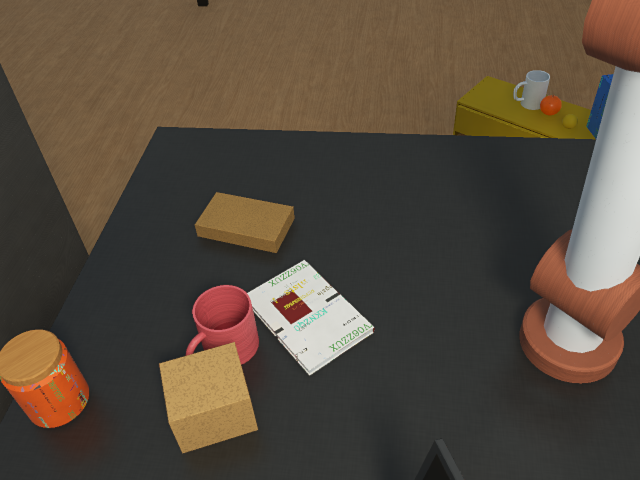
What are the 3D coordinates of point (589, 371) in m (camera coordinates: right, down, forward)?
(0.346, 0.169, 0.801)

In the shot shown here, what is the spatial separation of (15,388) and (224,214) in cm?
43.5

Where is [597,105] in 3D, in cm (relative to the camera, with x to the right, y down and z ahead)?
(78.2, -37.9, 176.1)

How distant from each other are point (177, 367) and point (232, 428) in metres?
0.104

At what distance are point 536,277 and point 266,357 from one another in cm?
38.0

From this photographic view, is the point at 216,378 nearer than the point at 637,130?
No

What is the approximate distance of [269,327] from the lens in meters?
0.910

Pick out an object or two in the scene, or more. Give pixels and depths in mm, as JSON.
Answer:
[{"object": "box", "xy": [207, 397], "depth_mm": 743}, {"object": "book", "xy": [308, 316], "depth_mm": 908}, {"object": "mug", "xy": [225, 315], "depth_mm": 906}]

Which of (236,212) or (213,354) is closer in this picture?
(213,354)

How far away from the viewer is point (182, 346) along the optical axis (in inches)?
35.27

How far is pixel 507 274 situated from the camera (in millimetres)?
963

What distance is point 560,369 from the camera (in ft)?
2.661

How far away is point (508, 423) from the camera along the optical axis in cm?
78.9

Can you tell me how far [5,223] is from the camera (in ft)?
4.241

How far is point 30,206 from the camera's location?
4.523 ft

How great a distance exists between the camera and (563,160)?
3.775ft

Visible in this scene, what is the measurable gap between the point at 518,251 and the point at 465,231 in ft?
0.297

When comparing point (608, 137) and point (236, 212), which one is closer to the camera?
point (608, 137)
